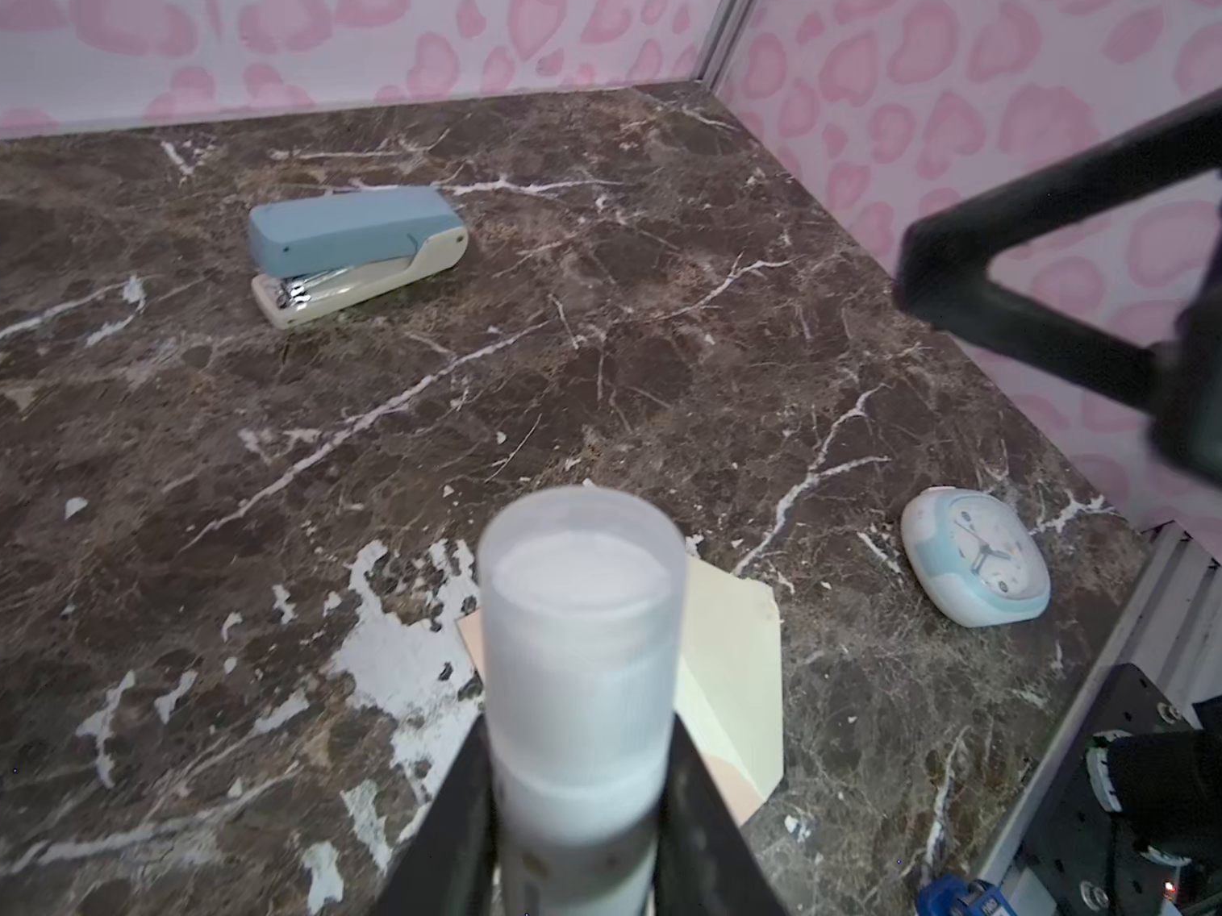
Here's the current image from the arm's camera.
what length is the stapler
Reply in plain English.
=> 13.7 centimeters or so.
Give the 3D distance separating the envelope @ (731, 642) and the white glue stick @ (607, 752). Reply in plain English.
=> Best guess: 28.8 centimeters.
